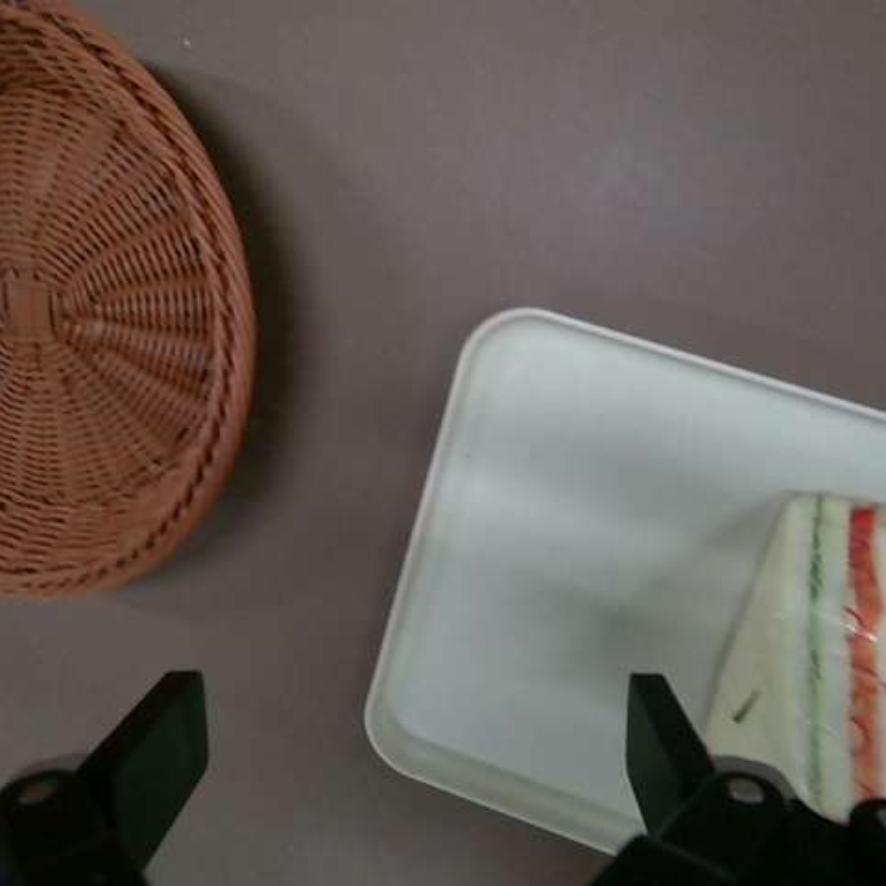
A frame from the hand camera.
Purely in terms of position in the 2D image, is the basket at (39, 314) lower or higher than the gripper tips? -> higher
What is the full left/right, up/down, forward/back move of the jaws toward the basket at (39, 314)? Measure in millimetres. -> 219 left, 89 up, 236 forward
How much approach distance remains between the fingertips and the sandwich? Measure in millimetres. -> 121
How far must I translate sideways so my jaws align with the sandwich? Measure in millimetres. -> 151 right
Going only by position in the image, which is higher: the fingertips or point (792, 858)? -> the fingertips
